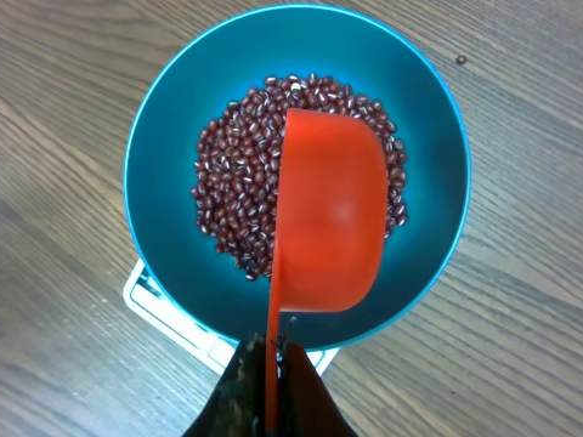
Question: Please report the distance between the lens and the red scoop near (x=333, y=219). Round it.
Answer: Roughly 10 cm from the viewpoint.

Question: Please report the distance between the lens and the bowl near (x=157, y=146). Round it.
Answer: Roughly 21 cm from the viewpoint.

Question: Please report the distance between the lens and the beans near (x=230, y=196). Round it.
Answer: Roughly 24 cm from the viewpoint.

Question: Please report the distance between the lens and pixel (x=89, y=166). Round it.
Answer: Roughly 31 cm from the viewpoint.

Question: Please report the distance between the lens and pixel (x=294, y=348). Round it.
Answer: Roughly 9 cm from the viewpoint.

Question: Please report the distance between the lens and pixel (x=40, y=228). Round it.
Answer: Roughly 32 cm from the viewpoint.

